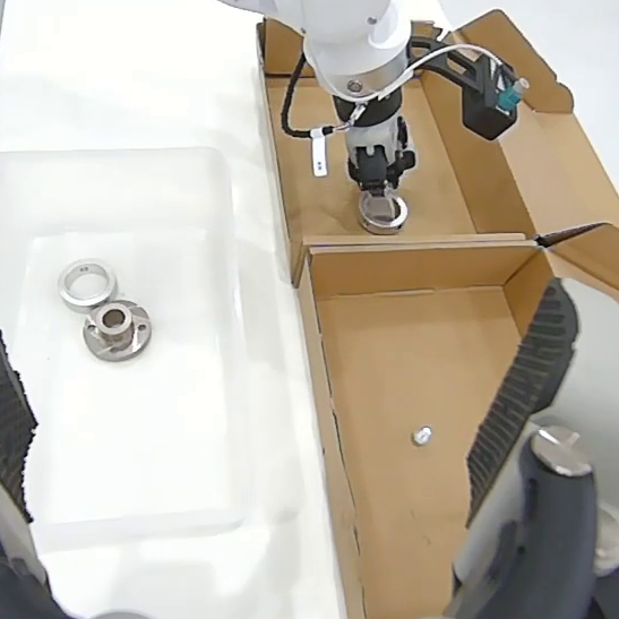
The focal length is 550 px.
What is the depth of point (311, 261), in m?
0.46
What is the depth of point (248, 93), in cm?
64.6
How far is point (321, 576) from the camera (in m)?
0.39
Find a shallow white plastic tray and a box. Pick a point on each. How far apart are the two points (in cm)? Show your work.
Shallow white plastic tray: at (139, 449), depth ≈ 42.2 cm
Box: at (417, 321), depth ≈ 50.2 cm
Offset across the image ≈ 25.1 cm
Depth offset = 50.2 - 42.2 = 8.0 cm
Straight-line distance = √(offset across the image² + depth offset²) = √(25.1² + 8.0²) = 26.3 cm
